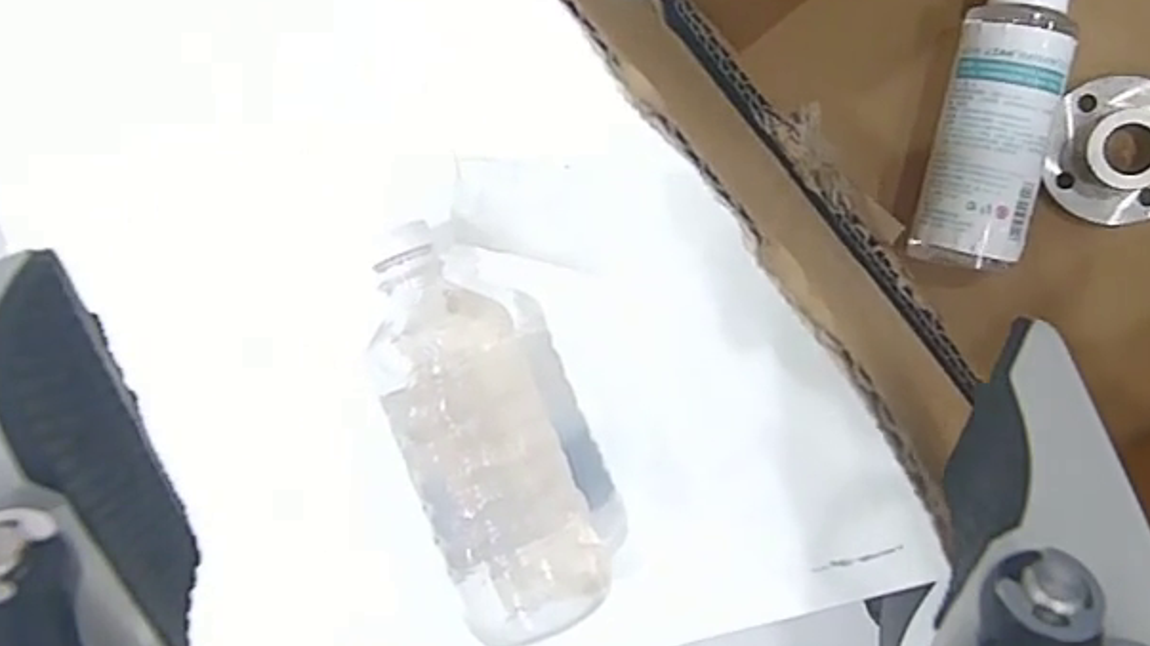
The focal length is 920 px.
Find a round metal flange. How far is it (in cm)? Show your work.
Location: (1126, 143)
Edges: (1107, 227), (1147, 78)
Span in pixels = sqrt((1147 - 1107)^2 + (227 - 78)^2) = 154 px
Actual span ≈ 5.6 cm
Distance from the camera = focal length * actual span / span in pixels = 920 * 5.6 / 154 = 33.5 cm
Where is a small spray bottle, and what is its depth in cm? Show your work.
Location: (1006, 88)
Edges: (954, 62), (1065, 90)
Span in pixels = sqrt((1065 - 954)^2 + (90 - 62)^2) = 114 px
Actual span ≈ 3.9 cm
Distance from the camera = focal length * actual span / span in pixels = 920 * 3.9 / 114 = 31.5 cm
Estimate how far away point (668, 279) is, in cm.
38.5
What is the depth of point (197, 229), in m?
0.43
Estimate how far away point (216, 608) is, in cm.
45.8
